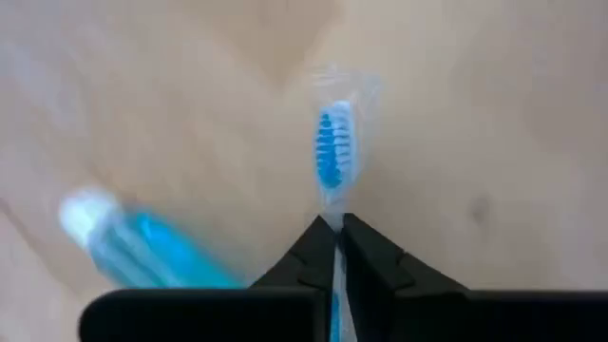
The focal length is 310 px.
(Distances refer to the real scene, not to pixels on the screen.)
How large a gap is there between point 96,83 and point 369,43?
140 mm

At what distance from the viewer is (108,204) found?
0.495 ft

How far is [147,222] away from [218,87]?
71mm

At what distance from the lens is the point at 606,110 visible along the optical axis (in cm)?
10.3

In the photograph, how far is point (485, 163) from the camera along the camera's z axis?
11.1 cm

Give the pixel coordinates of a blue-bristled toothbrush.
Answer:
(331, 156)

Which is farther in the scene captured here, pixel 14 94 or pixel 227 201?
pixel 14 94

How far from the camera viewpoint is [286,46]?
0.13 m

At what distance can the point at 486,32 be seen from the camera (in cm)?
11.4

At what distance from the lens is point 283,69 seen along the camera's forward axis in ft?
0.44

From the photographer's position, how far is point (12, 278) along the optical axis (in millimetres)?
164

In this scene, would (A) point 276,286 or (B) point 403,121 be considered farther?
(B) point 403,121

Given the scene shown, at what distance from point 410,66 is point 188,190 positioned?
0.11m

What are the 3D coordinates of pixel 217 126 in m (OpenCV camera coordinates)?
(-0.040, -0.021, 0.140)

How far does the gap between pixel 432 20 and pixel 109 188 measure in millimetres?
166

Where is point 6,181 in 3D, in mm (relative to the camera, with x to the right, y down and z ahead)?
(-168, 5, 171)

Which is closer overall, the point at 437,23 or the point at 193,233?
the point at 437,23

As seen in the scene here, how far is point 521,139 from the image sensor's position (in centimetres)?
10.9
